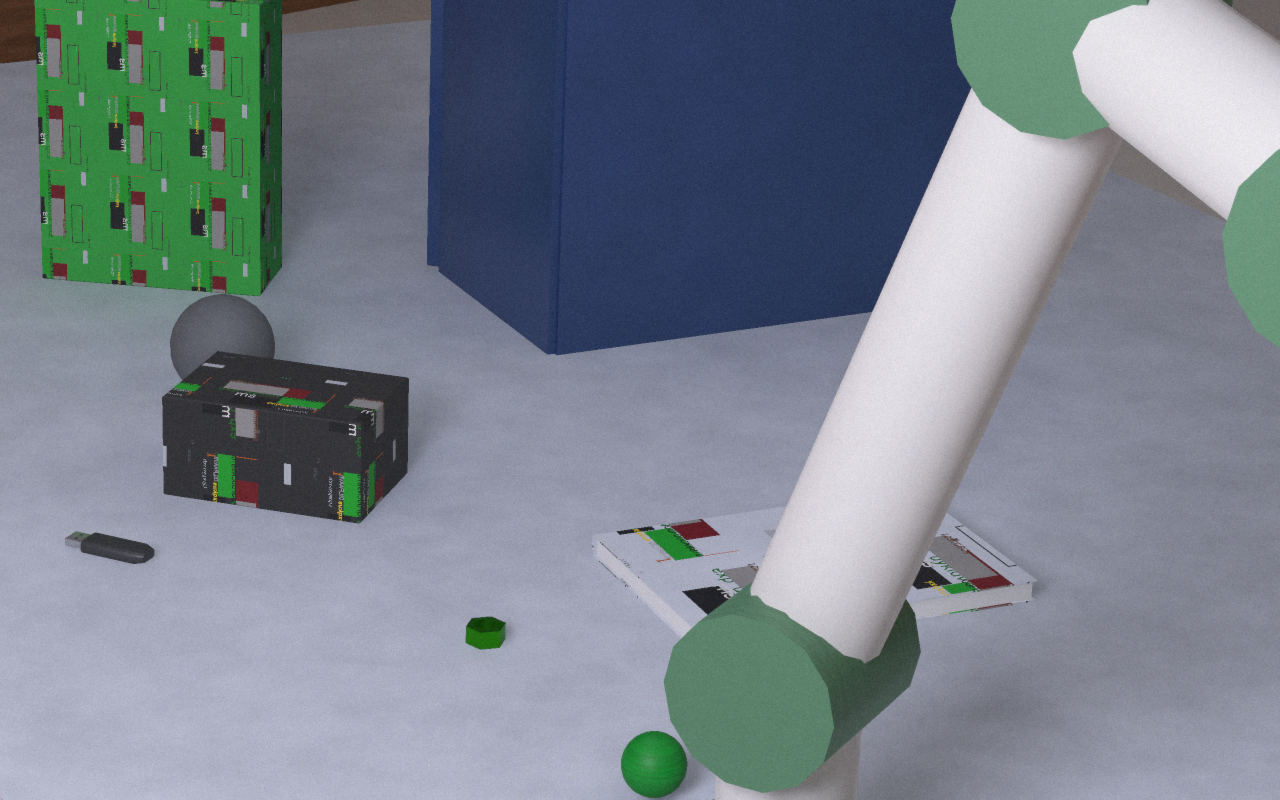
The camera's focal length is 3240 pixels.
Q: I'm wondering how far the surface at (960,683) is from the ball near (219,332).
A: roughly 0.57 metres
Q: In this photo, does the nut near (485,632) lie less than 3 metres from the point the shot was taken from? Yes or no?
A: yes
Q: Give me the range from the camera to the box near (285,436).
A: Roughly 1.89 metres.
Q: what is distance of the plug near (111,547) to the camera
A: Somewhere near 1.83 metres.
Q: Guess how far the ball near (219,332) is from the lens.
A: Around 2.03 metres.
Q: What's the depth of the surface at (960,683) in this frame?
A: Maybe 1.73 metres.
